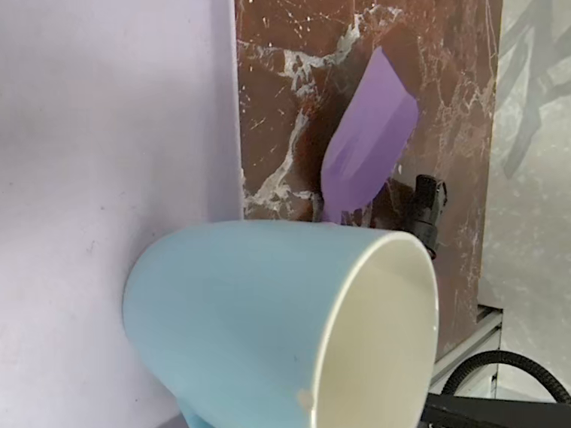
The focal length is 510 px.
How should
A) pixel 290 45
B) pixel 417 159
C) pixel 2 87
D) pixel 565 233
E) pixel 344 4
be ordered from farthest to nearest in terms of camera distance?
pixel 565 233, pixel 417 159, pixel 344 4, pixel 290 45, pixel 2 87

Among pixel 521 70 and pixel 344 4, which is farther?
pixel 521 70

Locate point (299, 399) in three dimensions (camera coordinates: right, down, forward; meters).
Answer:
(0.003, 0.048, 0.142)

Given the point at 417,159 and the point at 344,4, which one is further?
the point at 417,159

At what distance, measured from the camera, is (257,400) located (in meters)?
0.152

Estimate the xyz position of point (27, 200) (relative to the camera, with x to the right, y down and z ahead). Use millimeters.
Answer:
(-94, -5, 170)

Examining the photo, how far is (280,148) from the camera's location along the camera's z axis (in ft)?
0.984

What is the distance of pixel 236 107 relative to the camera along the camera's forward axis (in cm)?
24.4

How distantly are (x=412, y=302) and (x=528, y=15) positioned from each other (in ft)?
1.707

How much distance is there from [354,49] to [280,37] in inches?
3.06

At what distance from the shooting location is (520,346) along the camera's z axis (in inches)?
26.33

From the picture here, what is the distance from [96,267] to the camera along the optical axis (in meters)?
0.197

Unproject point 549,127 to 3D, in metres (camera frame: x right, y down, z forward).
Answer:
(0.265, -0.083, 0.628)

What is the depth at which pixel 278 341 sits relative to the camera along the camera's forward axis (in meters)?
0.149

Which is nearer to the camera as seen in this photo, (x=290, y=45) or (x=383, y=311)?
(x=383, y=311)

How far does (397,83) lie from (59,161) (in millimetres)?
239

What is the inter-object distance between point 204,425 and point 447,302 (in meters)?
0.379

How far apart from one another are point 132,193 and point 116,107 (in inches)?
1.35

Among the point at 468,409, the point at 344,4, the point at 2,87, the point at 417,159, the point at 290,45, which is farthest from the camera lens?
the point at 417,159

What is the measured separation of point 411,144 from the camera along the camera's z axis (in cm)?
43.4

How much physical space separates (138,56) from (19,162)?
0.068 metres

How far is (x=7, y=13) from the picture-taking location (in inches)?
6.30

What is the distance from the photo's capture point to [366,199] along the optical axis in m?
0.357
